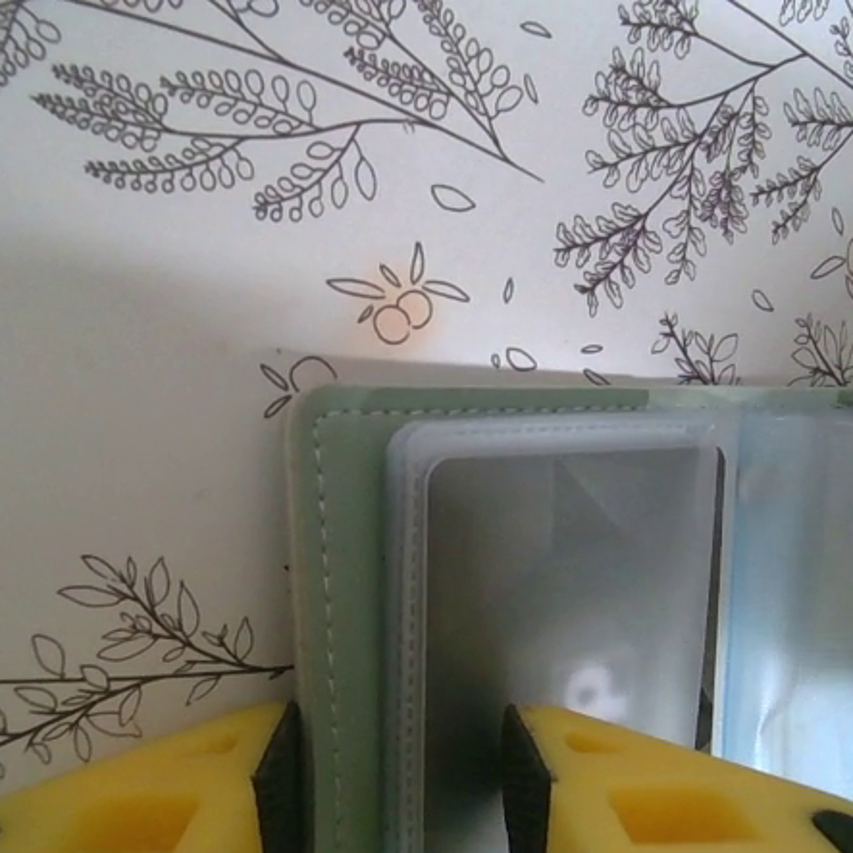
The scene depth at the card holder at (347, 638) is 3.5 inches.
Laterally, the card holder at (347, 638) lies away from the gripper tips by 0.3 inches to the left.
For the arm to point straight at the card holder at (347, 638), its up/down shift in the gripper's own frame is 0.6 inches up.
